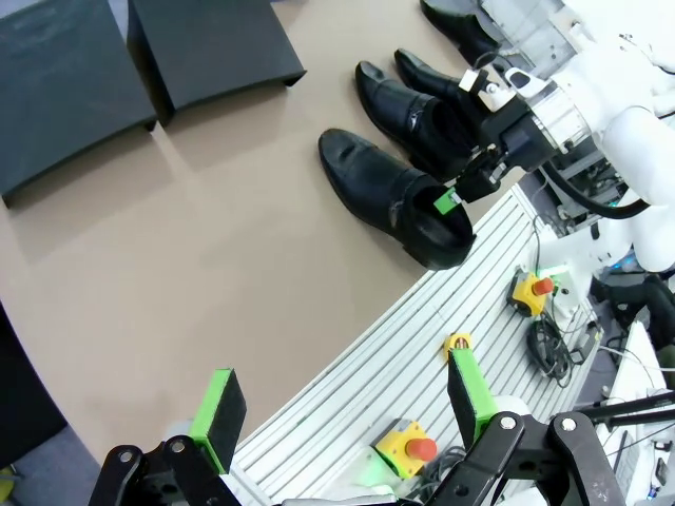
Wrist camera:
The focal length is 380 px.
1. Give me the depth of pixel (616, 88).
13.3 inches
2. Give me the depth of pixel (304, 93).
23.4 inches
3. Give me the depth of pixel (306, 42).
25.1 inches
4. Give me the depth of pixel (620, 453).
28.8 inches
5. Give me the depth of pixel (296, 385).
17.4 inches
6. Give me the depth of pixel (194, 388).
15.3 inches
